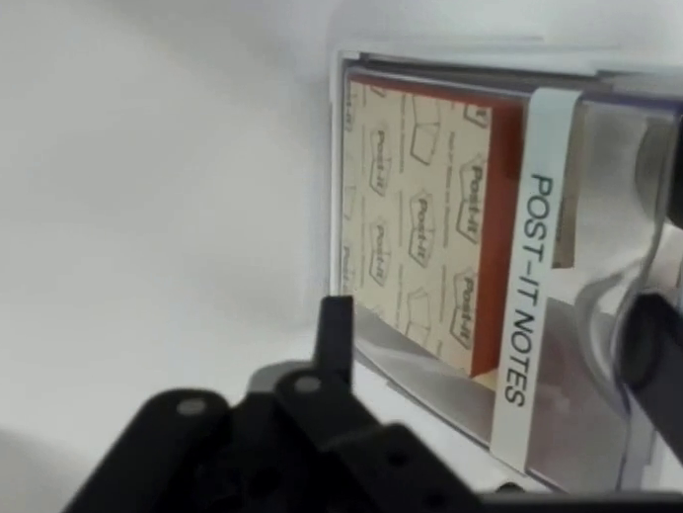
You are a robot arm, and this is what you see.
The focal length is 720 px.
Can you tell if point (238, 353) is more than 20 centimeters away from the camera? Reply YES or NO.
YES
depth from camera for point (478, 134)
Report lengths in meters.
0.193 meters
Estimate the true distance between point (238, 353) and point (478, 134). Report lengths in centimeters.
13.5 centimeters
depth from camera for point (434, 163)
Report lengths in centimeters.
21.5 centimeters
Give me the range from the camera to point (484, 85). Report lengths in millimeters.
196 millimeters
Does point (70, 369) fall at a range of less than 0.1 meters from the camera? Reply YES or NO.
NO
